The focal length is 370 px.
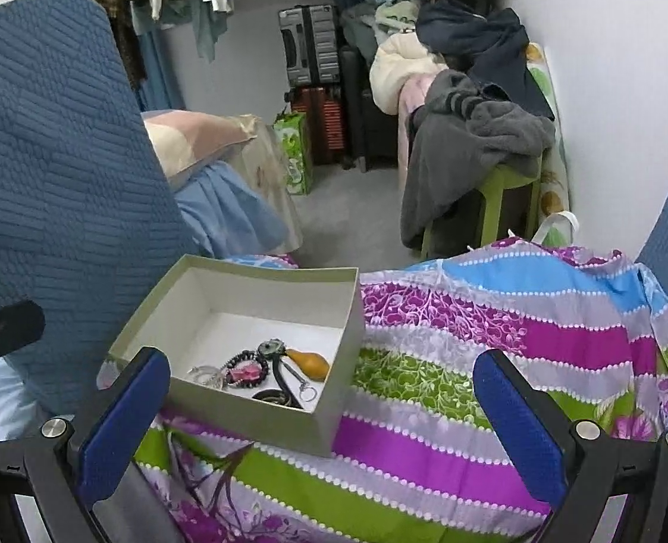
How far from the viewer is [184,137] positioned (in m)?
0.57

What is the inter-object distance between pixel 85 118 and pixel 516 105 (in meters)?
0.94

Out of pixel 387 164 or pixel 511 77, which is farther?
pixel 387 164

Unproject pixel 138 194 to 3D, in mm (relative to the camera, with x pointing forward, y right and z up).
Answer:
(445, -269, 102)

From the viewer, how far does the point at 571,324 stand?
1.413 ft

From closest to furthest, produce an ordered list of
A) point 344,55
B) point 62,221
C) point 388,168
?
point 62,221
point 344,55
point 388,168

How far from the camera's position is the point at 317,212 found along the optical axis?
155.4cm

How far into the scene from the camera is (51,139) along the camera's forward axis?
295 mm

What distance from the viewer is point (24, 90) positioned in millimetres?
251

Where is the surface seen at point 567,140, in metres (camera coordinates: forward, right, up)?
(0.833, 0.668, 0.353)

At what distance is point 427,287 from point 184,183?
1.431ft

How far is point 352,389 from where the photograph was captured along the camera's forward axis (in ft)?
1.35

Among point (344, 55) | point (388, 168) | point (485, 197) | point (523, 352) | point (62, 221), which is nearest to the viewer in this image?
point (62, 221)

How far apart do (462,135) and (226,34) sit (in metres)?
1.97

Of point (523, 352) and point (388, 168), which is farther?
point (388, 168)

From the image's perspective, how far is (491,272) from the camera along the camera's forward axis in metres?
0.53

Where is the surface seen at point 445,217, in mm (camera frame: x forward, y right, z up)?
(1042, 332, 157)

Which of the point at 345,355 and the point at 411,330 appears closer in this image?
the point at 345,355

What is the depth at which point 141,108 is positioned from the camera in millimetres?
2207

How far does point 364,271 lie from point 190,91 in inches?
79.34

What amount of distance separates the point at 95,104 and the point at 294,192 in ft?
4.36

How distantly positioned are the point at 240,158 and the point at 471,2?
1.22 m

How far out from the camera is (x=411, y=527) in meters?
0.28
